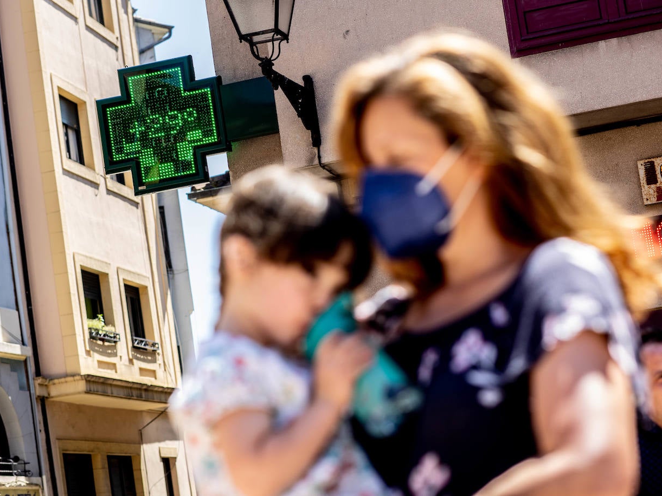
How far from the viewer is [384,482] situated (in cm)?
205

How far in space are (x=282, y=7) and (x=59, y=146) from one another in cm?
1429

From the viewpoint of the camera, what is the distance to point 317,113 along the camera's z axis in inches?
401

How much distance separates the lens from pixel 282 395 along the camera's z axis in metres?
2.06

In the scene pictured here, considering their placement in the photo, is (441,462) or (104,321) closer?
(441,462)

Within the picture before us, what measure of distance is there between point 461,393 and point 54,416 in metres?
21.1

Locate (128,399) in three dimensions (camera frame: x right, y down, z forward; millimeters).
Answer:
(-4038, 3029, 23890)

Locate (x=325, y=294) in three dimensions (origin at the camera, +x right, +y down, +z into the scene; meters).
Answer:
(-0.01, 0.08, 2.08)

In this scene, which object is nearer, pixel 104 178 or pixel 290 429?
pixel 290 429

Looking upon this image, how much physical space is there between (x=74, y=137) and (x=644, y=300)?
2300 cm

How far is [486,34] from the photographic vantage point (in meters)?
9.88

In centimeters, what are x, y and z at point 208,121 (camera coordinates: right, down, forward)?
(-112, -116, 1098)

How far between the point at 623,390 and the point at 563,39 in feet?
27.2

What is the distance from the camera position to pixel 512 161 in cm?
205

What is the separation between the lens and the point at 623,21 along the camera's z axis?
966 centimetres

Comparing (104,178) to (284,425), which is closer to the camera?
(284,425)

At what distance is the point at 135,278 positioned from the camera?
2594cm

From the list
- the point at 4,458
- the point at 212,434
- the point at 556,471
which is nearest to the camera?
the point at 556,471

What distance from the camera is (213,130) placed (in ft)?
35.6

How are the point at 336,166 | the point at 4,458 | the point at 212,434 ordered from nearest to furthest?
the point at 212,434, the point at 336,166, the point at 4,458

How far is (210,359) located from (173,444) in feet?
86.4

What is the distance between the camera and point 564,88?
31.2ft

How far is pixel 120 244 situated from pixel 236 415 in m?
23.8
